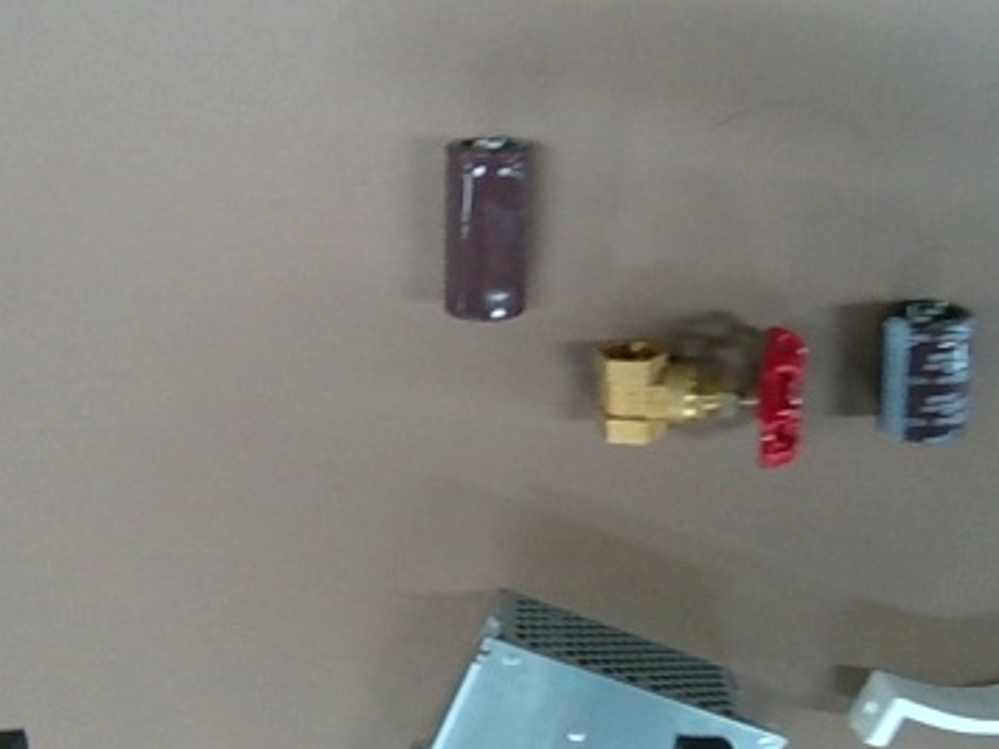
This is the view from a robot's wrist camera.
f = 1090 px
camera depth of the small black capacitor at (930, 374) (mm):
386
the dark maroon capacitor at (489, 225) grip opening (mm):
32
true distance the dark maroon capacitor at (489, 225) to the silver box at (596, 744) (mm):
216
